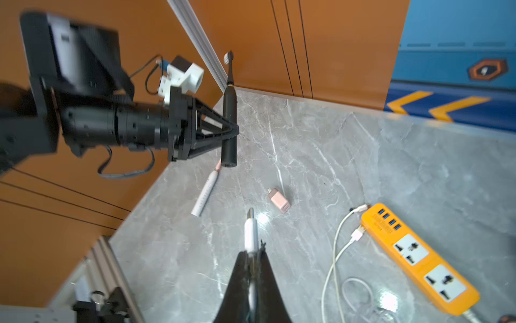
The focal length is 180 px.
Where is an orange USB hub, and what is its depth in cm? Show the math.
Position in the image: (452, 294)
Opposite edges: (405, 272), (430, 247)
Size in the image = √((430 − 405)² + (272 − 247)²) = 35 px
Real size ≈ 5.4 cm
Depth = focal length × real size / size in the image = 180 × 5.4 / 35 = 27.8 cm
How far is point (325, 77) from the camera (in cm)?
51.4
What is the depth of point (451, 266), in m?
0.293
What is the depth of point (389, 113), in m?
0.463
